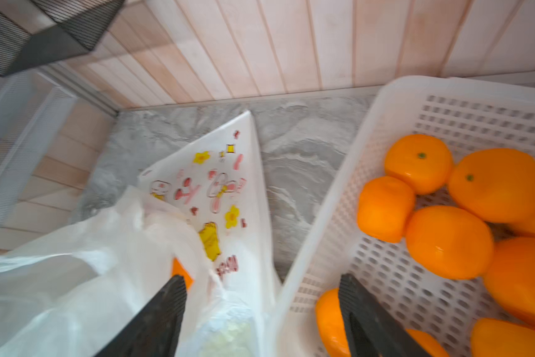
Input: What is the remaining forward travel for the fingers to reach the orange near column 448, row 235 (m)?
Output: 0.104 meters.
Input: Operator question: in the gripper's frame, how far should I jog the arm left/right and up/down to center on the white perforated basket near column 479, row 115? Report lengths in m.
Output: 0.255 meters right, 0.030 meters up.
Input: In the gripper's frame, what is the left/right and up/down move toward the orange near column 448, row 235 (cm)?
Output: 19.2 centimeters right, 6.9 centimeters down.
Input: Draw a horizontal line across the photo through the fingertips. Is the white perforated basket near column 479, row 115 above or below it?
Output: Above.
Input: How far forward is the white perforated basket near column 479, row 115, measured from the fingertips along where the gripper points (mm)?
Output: 187 millimeters.
